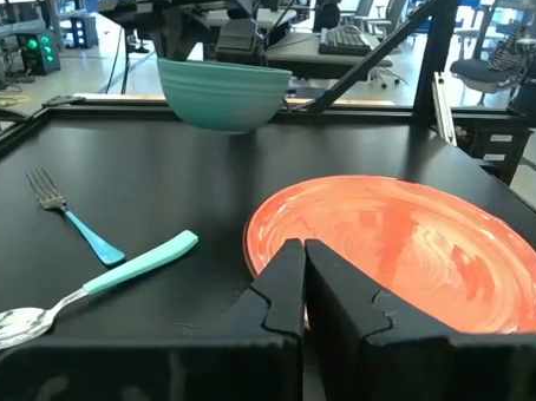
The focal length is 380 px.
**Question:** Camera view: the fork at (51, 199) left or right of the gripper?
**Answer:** left

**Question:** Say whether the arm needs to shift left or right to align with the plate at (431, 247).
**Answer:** right

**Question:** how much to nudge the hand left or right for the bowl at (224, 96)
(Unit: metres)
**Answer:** left by 0.058 metres

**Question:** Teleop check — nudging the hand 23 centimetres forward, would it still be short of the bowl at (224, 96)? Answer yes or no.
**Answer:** yes

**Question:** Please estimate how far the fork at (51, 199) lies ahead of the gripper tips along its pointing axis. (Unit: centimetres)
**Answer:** 32.1 centimetres

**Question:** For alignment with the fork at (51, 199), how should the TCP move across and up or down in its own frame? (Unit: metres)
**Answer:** left by 0.271 metres, down by 0.107 metres

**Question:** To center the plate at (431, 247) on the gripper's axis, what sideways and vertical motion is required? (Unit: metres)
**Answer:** right by 0.148 metres, down by 0.125 metres

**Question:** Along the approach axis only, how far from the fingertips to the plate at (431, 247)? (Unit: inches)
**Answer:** 9.4 inches

